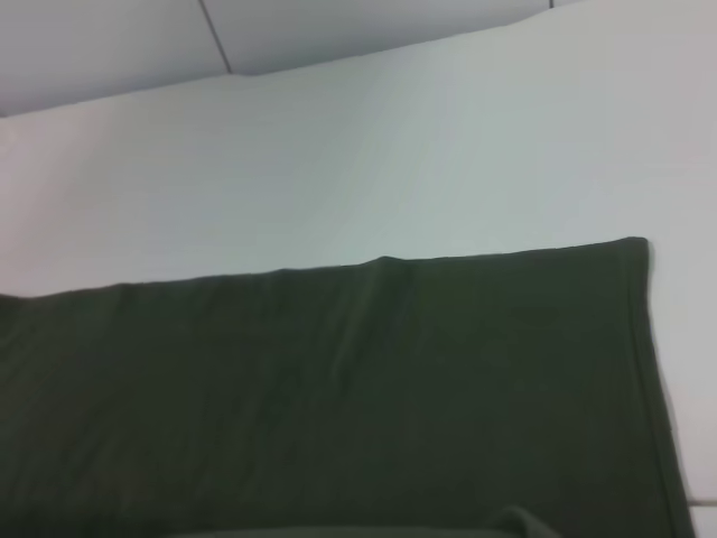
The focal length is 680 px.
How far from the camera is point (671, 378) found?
0.350 m

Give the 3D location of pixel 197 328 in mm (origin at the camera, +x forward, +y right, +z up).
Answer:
(483, -119, -41)

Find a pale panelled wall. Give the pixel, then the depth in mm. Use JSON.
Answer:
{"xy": [337, 34], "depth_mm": 794}

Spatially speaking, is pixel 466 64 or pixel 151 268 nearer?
pixel 151 268

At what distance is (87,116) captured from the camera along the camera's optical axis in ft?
2.888

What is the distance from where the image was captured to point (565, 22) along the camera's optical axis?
710 mm

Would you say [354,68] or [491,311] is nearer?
[491,311]

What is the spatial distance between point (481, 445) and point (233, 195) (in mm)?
361

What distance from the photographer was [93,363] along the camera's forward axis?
0.484 metres

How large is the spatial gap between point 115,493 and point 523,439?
0.229 meters

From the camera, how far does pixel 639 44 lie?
630 mm

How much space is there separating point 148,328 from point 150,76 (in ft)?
1.640

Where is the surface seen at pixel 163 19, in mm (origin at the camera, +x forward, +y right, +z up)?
(826, -244, 304)

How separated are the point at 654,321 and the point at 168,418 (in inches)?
11.52

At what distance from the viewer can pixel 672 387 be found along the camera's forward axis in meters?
0.346

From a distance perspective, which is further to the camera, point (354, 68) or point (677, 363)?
point (354, 68)

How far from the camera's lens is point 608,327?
0.385 metres

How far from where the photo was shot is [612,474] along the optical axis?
319 millimetres
